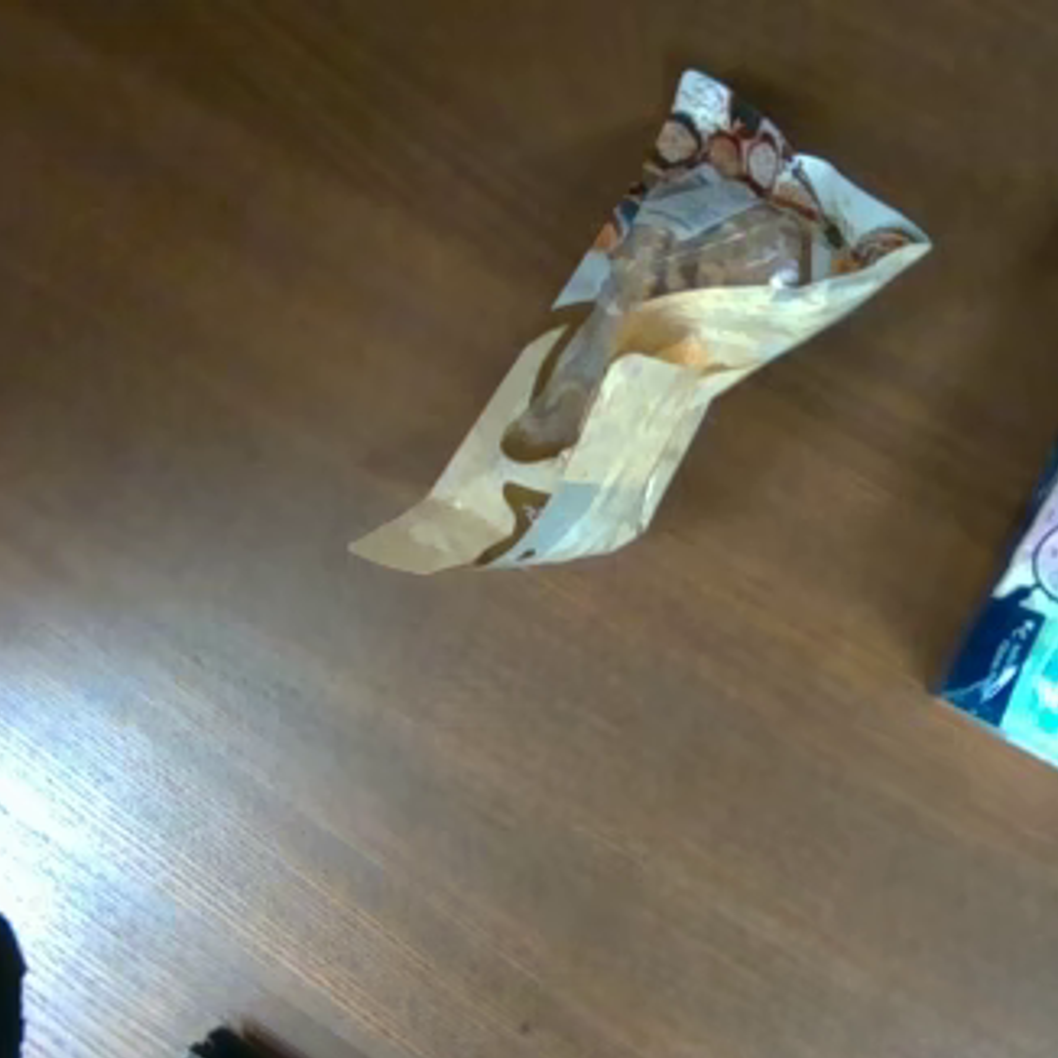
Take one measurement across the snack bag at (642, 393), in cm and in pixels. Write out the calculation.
Physical size ≈ 16.6 cm
Edge pixels: (523, 563), (809, 157)
Apparent size = √((809 - 523)² + (563 - 157)²) = 497 px
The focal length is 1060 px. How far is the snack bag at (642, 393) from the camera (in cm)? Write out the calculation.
Distance from the camera = focal length × physical size / apparent size = 1060 × 16.6 / 497 = 35.4 cm
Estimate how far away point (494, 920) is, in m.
0.403
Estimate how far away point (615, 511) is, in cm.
36.0
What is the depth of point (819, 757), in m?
0.392
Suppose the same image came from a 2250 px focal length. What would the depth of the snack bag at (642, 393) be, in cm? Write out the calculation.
Distance from the camera = focal length × physical size / apparent size = 2250 × 16.6 / 497 = 75.2 cm
